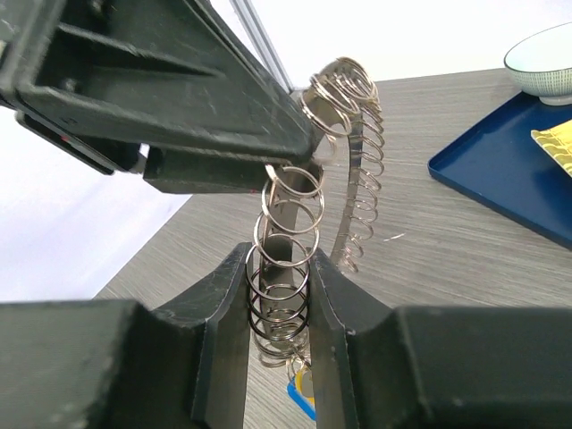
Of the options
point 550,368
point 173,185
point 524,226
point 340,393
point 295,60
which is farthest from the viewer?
point 295,60

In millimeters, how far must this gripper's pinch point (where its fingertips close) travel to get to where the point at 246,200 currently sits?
424

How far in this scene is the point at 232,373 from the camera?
0.084 meters

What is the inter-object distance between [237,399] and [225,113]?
0.081m

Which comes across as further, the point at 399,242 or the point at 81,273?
the point at 81,273

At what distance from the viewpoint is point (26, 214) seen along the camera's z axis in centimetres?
55.5

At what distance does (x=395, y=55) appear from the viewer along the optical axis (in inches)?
24.51

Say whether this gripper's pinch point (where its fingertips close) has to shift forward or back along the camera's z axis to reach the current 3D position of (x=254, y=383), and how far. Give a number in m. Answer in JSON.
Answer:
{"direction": "forward", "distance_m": 0.183}

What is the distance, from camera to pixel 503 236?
0.318 metres

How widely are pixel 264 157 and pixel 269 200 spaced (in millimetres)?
19

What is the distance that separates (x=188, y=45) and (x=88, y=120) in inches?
1.53

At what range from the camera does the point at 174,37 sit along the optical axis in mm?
113

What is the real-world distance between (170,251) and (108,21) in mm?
488

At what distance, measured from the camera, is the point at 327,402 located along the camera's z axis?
7.4 centimetres

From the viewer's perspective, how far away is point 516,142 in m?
0.385

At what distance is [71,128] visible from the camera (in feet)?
0.360

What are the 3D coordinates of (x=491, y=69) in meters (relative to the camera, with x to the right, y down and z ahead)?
(0.298, -0.212, 0.506)

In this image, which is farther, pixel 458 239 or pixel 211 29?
pixel 458 239

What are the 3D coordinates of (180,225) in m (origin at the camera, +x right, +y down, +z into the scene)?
(-0.185, 0.020, 0.610)

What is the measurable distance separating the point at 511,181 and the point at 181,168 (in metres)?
0.341

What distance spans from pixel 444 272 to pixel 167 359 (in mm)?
320

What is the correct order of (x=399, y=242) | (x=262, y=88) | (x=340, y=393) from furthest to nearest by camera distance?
1. (x=399, y=242)
2. (x=262, y=88)
3. (x=340, y=393)

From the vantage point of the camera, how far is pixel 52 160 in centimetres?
56.2

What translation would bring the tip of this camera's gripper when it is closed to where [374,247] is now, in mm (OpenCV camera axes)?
(97, 18, 231)

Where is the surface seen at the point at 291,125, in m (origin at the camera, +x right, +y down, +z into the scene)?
(0.001, -0.026, 0.104)

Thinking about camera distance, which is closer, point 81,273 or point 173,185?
point 173,185

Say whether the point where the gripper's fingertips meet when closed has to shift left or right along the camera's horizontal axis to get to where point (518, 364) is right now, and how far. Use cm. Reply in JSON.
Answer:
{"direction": "right", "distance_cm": 2.4}
